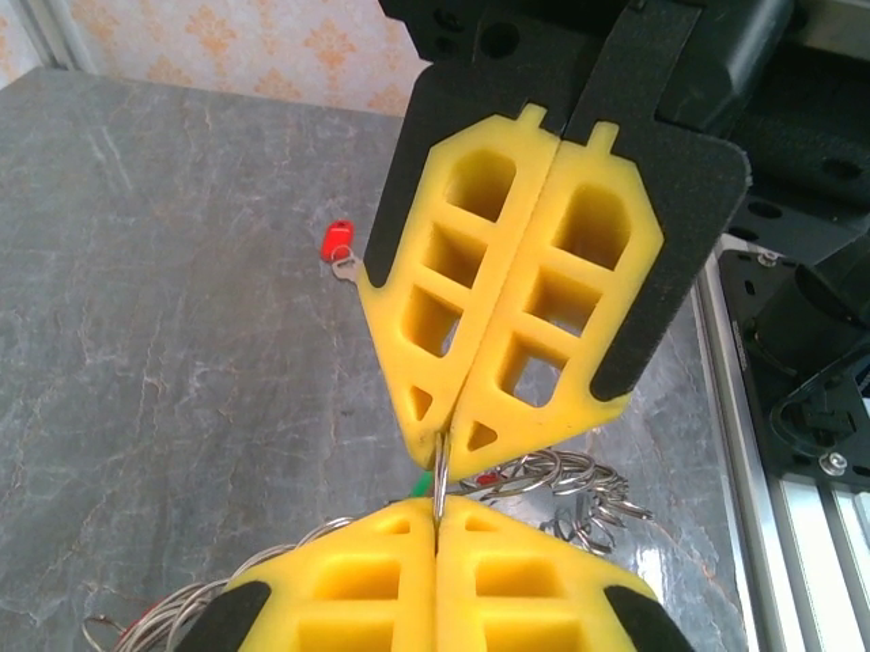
Q: How far forward along the tool axis does the red key seen at (340, 231) sit relative to the gripper's fingertips? [inches] Digits only.
A: 14.1
Q: The gripper needs to line up with the red key seen at (340, 231); what side-to-side move does that take? [inches] Digits only. Use signs: + is right.
A: -3.1
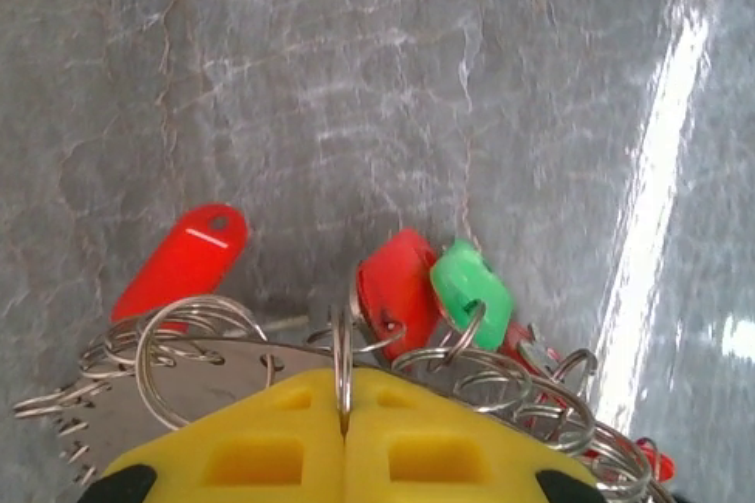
Q: How far forward along the tool axis does the green key sit relative to the gripper's fingertips? [inches] Digits only.
A: 1.9
Q: The gripper needs to line up with the green key; what side-to-side move does that take? [inches] Digits only. Use signs: + is right.
A: 1.1
